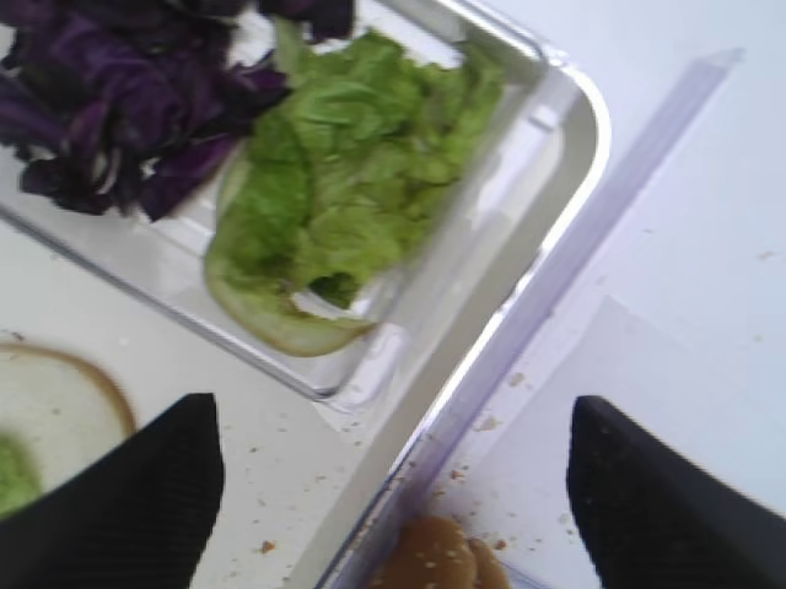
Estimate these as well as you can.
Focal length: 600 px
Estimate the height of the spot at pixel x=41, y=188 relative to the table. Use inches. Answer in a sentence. It's 1.3 inches up.
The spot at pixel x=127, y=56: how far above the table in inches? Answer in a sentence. It's 1.0 inches up.
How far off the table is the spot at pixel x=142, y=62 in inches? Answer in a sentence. It's 0.9 inches up.
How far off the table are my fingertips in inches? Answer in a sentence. The tips are 5.2 inches up.
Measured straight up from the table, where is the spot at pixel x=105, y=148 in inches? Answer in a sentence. Its height is 0.7 inches.
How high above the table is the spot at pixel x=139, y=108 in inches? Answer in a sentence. It's 0.8 inches up.
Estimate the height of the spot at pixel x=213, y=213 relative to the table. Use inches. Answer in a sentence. Its height is 0.0 inches.
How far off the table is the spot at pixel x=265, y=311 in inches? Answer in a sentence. It's 1.7 inches up.
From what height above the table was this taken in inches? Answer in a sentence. The camera is at 9.6 inches.
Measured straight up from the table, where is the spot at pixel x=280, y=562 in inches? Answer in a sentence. It's 0.0 inches up.
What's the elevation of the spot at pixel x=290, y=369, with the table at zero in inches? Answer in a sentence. Its height is 1.8 inches.
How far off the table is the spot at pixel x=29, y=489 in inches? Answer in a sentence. It's 0.7 inches up.
